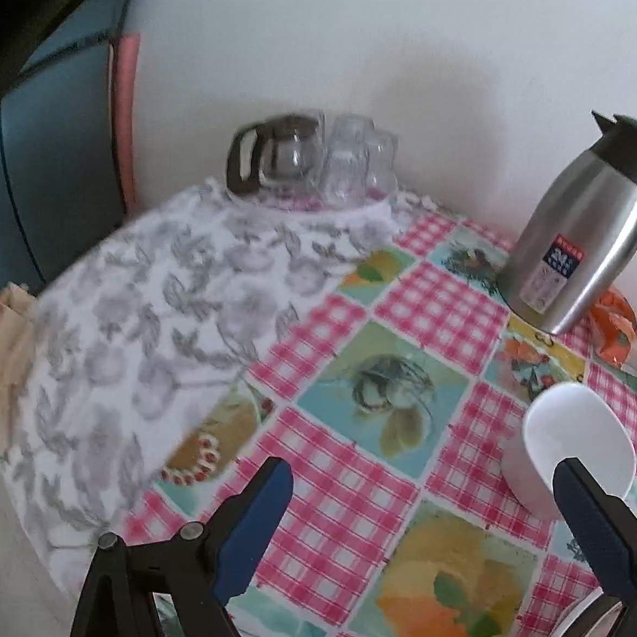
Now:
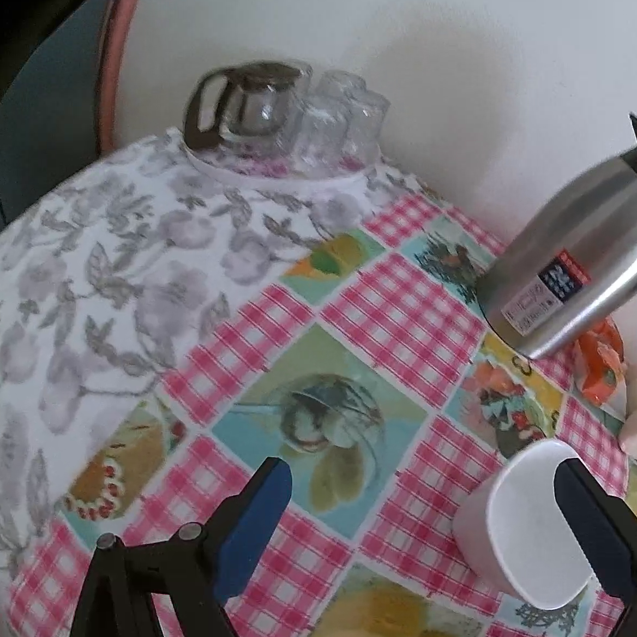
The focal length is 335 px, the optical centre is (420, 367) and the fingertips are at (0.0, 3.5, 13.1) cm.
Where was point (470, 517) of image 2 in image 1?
[514, 460]
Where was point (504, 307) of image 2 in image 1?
[521, 292]
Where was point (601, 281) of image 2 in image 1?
[596, 255]
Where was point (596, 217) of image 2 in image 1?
[581, 203]
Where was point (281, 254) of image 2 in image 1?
[333, 271]
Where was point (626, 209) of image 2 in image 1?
[603, 192]
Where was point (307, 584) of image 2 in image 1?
[382, 520]
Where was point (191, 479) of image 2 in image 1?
[281, 441]
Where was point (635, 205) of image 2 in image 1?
[609, 187]
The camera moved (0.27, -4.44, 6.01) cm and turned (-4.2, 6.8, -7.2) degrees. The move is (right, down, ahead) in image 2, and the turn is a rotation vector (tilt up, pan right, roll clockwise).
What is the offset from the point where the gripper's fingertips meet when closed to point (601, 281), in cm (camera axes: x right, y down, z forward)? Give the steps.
Match in image 1: (596, 255)
Lens distortion: too large to triangulate
Depth ≈ 25.7 cm
Right of the camera ≈ 16.0 cm
Down from the camera ≈ -7.6 cm
Offset = (right, down, depth) − fingertips = (16.0, -7.6, 25.7) − (0.0, 3.5, 13.1) = (16.0, -11.1, 12.6) cm
Would the fingertips close on that exact spot? no
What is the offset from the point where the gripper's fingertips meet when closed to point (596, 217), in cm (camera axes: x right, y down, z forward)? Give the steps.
Match in image 1: (581, 203)
Lens distortion: too large to triangulate
Depth ≈ 23.0 cm
Right of the camera ≈ 14.7 cm
Down from the camera ≈ -12.5 cm
Offset = (right, down, depth) − fingertips = (14.7, -12.5, 23.0) − (0.0, 3.5, 13.1) = (14.7, -16.0, 9.9) cm
Would the fingertips close on that exact spot? no
